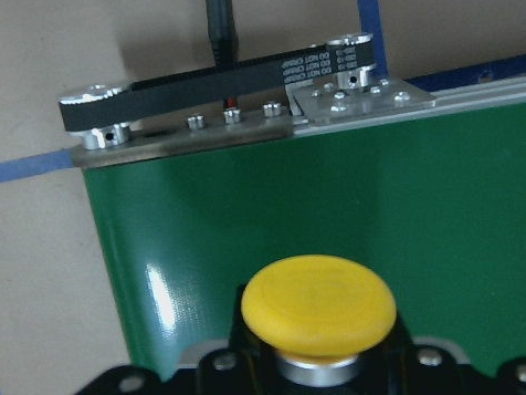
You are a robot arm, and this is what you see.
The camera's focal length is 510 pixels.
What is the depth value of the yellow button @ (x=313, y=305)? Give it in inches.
About 5.1 inches.
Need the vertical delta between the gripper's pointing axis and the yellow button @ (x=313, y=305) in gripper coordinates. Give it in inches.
Up 0.7 inches.
